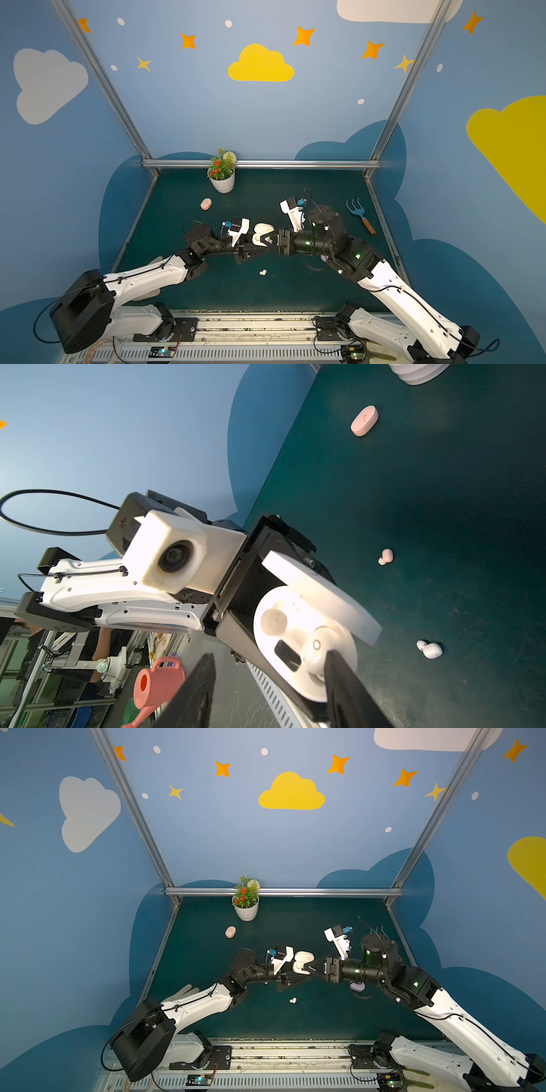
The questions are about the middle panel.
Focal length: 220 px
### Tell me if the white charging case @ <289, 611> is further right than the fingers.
yes

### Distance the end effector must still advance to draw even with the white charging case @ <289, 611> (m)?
0.029m

